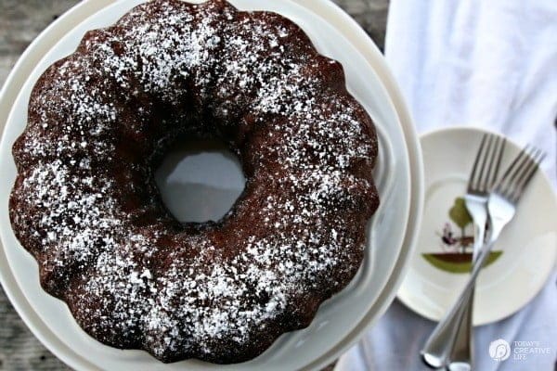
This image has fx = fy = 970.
From this vantage point, how far off is the small white plate seen at <451, 240>? Reply in plain English. 732 millimetres, roughly.
From this vantage point, how far off is the bundt cake center hole? Reply in plain English. 667 millimetres, roughly.
From this vantage point, how far off is the silver fork seen at <479, 217>? Reply in plain English. 728 millimetres, roughly.
From this vantage point, how far off is point <415, 175>? Reply in plain English. 667 millimetres, roughly.
From this vantage point, how far off is point <235, 44>? Reply in plain English. 622 millimetres, roughly.
From this vantage point, how far off is the fork handle seen at <466, 324>? Reply in plain English. 706 millimetres, roughly.
i need the depth for point <485, 142>
Reply in plain English. Around 726 millimetres.
